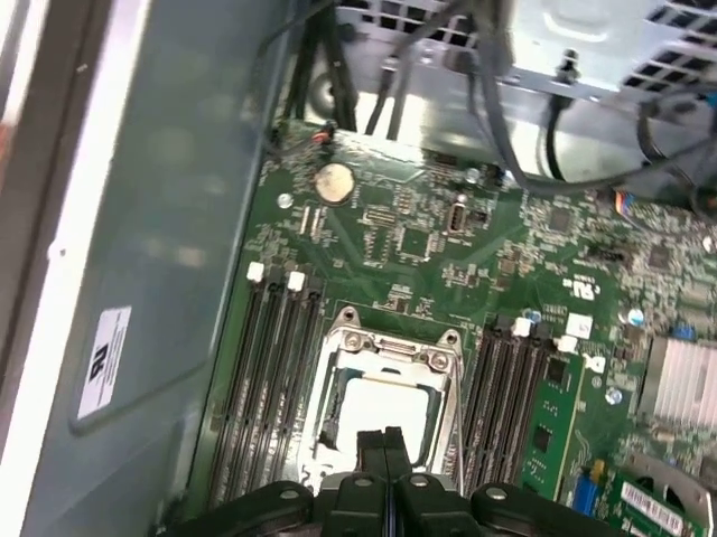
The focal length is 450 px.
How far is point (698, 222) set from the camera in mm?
240

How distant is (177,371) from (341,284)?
3.57 inches

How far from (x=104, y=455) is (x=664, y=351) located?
255 mm

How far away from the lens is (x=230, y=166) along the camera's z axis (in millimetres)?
197

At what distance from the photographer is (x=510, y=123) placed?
0.833 feet

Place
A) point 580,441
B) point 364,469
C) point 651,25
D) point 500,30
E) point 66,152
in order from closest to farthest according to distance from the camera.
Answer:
point 66,152 → point 364,469 → point 500,30 → point 651,25 → point 580,441

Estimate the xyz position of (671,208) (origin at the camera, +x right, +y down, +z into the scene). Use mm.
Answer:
(172, -35, 240)

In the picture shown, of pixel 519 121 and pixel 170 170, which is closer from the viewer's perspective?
pixel 170 170

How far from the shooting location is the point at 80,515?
0.130 metres

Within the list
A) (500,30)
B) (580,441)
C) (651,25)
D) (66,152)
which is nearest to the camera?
(66,152)

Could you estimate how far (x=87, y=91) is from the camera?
85 millimetres

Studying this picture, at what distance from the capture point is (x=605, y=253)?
0.779 feet

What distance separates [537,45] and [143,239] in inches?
5.87

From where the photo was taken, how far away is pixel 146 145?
12.2cm

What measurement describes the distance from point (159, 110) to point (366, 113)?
0.491 ft

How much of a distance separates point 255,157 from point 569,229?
0.562 feet

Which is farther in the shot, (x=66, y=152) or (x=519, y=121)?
(x=519, y=121)

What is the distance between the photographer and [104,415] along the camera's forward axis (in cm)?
13.1

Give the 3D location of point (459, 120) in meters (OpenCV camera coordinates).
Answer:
(0.059, -0.087, 0.253)

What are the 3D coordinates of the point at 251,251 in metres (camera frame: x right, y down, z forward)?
(-0.055, -0.012, 0.235)

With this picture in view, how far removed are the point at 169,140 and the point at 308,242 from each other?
0.356ft

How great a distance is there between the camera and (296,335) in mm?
232

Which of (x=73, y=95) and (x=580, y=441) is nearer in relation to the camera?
(x=73, y=95)
